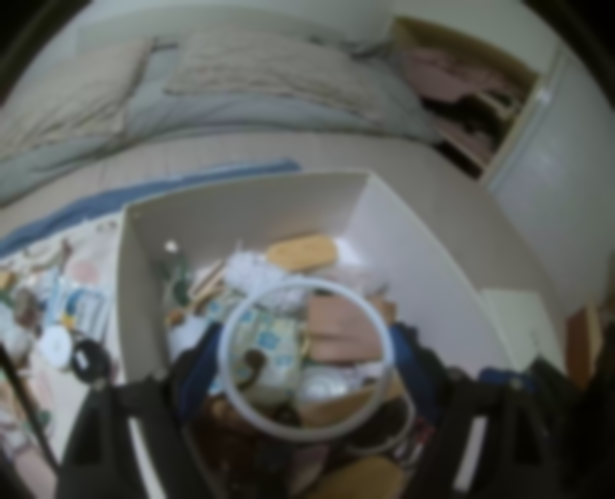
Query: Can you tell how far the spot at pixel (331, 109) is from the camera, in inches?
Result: 23.3
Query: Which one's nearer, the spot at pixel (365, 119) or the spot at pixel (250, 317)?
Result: spot at pixel (250, 317)
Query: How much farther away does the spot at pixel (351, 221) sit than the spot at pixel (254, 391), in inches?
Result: 6.7
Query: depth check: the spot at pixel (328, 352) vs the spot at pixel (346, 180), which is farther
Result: spot at pixel (346, 180)
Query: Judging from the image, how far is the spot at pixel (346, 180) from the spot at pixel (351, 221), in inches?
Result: 2.9
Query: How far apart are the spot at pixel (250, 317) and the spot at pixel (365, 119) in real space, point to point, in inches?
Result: 28.8
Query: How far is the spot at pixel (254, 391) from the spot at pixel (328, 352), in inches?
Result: 3.0
